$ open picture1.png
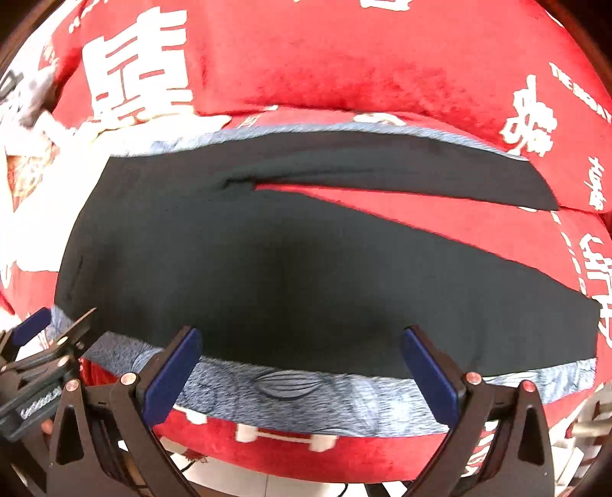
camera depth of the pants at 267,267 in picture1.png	189 millimeters.
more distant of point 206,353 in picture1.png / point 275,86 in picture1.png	Point 275,86 in picture1.png.
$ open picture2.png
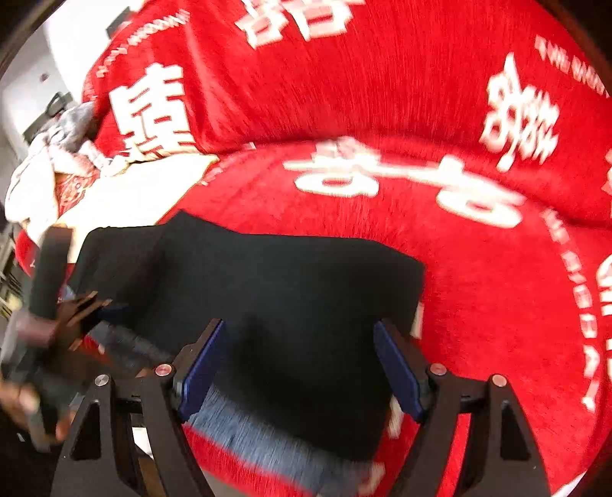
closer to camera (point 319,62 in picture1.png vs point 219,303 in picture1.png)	Point 219,303 in picture1.png.
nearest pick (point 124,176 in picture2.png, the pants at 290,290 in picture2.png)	The pants at 290,290 in picture2.png.
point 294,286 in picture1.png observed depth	182 millimeters.
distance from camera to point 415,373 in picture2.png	66 millimeters.
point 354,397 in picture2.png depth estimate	115 millimeters.
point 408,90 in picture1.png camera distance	260 millimeters.
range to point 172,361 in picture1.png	80 millimeters.
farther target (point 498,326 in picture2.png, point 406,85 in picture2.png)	Point 406,85 in picture2.png.
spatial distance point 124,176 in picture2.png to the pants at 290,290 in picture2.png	755 millimeters.
